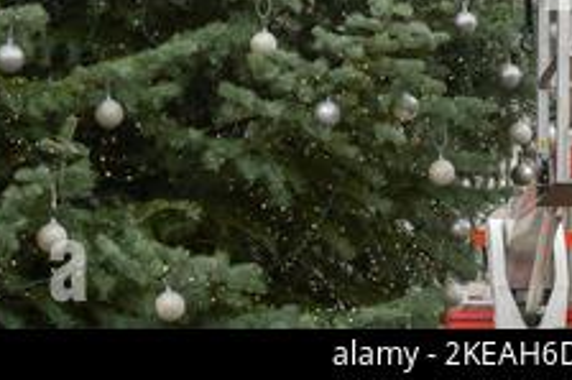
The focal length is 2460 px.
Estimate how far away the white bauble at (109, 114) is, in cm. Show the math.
Opposite edges: (98, 125), (121, 103)
Actual span ≈ 12.8 cm
Span in the image = √((121 - 98)² + (125 - 103)²) = 32 px
Distance from the camera = focal length · actual span / span in the image = 2460 · 12.8 / 32 = 984.0 cm
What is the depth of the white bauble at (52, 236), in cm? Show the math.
Opposite edges: (39, 248), (63, 225)
Actual span ≈ 13.1 cm
Span in the image = √((63 - 39)² + (248 - 225)²) = 33 px
Distance from the camera = focal length · actual span / span in the image = 2460 · 13.1 / 33 = 976.5 cm
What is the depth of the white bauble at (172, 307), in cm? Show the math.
Opposite edges: (170, 287), (170, 322)
Actual span ≈ 13.7 cm
Span in the image = 322 - 287 = 35 px
Distance from the camera = focal length · actual span / span in the image = 2460 · 13.7 / 35 = 962.9 cm
